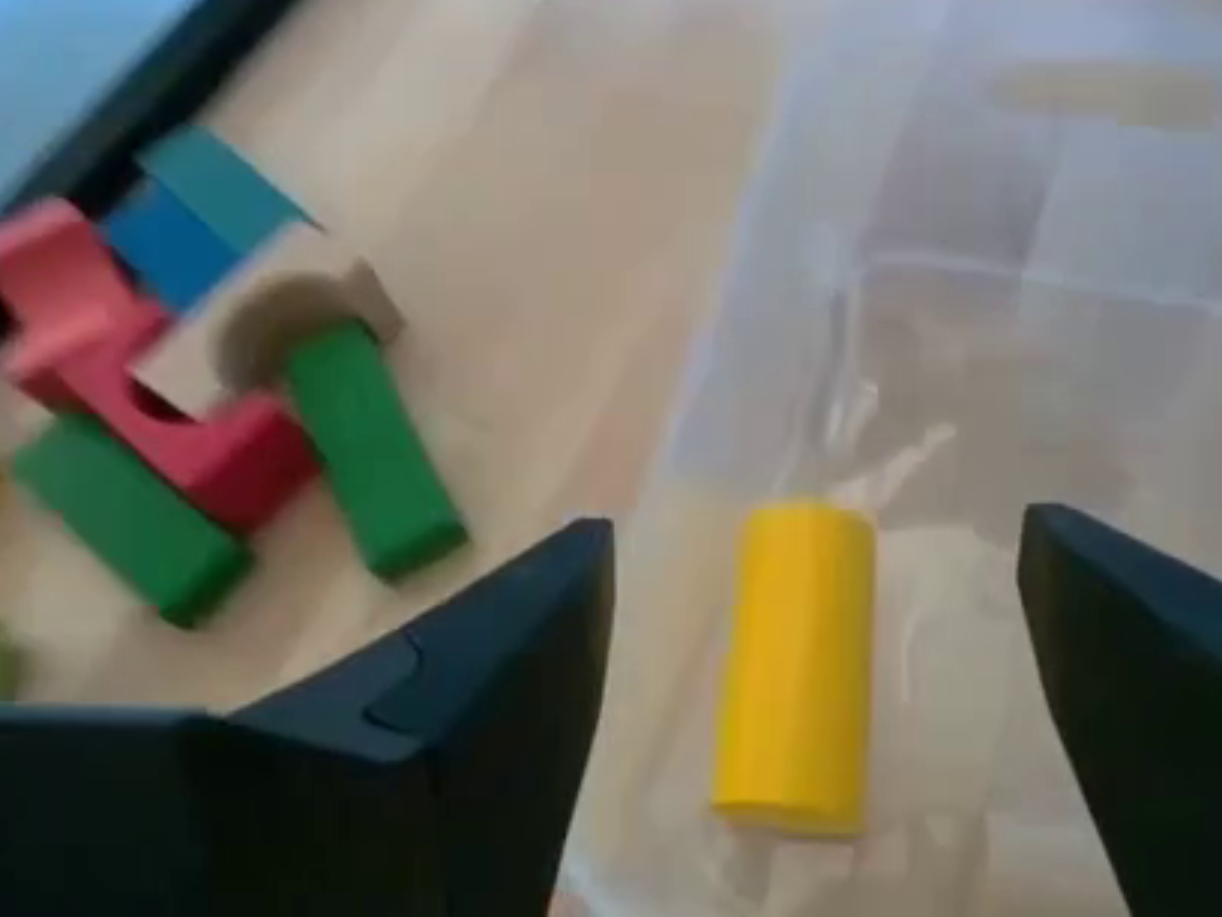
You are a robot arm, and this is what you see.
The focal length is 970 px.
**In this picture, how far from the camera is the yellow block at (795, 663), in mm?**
About 190 millimetres.

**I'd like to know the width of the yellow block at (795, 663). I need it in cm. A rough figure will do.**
About 3 centimetres.

